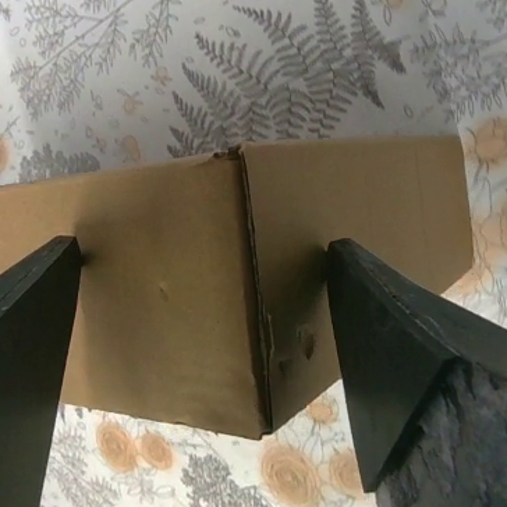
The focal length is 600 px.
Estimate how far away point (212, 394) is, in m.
0.133
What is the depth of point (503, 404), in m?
0.061
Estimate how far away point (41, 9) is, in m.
0.410
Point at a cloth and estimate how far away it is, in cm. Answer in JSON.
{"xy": [46, 6], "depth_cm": 40.6}
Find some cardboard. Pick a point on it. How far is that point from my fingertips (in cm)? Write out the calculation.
Where the fingertips would meet: pixel (203, 253), depth ≈ 14.9 cm
Cardboard: pixel (202, 347), depth ≈ 13.3 cm
Forward = object depth − fingertip depth = 13.3 − 14.9 = -1.6 cm
Right of the fingertips ≈ 0.0 cm
Down from the fingertips ≈ 1.9 cm
Distance = √(forward² + right² + down²) = √((-1.6)² + 0.0² + 1.9²) = 2.5 cm
